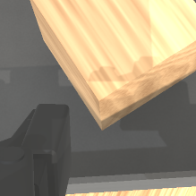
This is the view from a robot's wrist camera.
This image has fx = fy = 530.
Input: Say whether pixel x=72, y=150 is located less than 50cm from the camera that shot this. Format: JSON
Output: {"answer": true}
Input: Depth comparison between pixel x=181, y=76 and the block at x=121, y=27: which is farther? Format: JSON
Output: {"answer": "pixel x=181, y=76"}
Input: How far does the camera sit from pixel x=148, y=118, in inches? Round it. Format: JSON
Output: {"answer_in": 9}
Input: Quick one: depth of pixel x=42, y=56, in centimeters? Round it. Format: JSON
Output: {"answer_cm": 23}
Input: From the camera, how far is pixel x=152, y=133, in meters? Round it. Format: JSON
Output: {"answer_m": 0.22}
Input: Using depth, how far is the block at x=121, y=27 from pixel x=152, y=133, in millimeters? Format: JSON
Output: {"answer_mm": 56}
